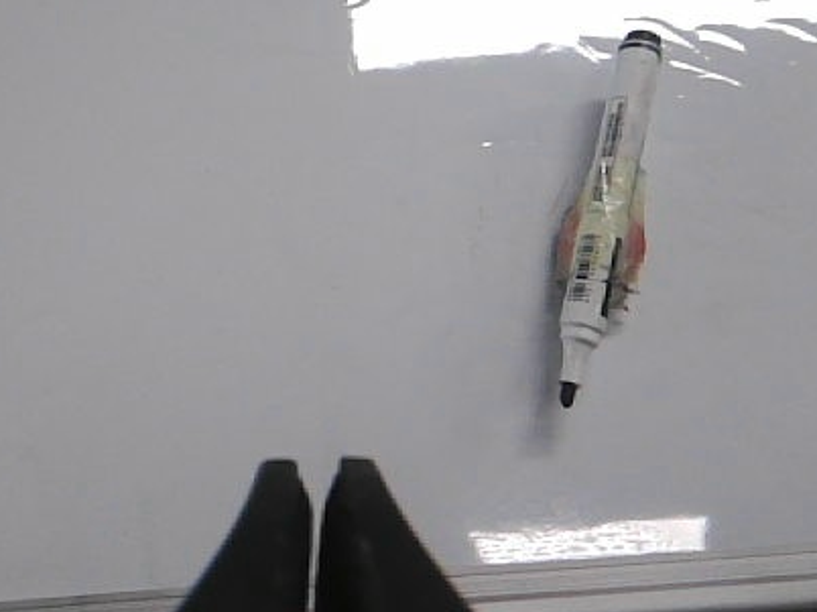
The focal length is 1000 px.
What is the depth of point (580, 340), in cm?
32.2
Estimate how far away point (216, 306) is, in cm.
34.2
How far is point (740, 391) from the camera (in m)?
0.337
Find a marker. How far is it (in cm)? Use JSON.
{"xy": [602, 240], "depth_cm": 33.0}
